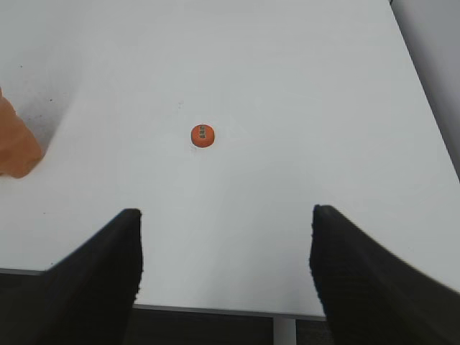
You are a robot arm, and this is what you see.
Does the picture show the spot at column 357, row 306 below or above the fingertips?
In the picture, the spot at column 357, row 306 is below the fingertips.
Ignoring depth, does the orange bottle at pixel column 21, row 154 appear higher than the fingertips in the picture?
Yes.
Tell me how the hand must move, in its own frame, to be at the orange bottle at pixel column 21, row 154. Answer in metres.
Shift 0.22m left, 0.08m down and 0.25m forward.
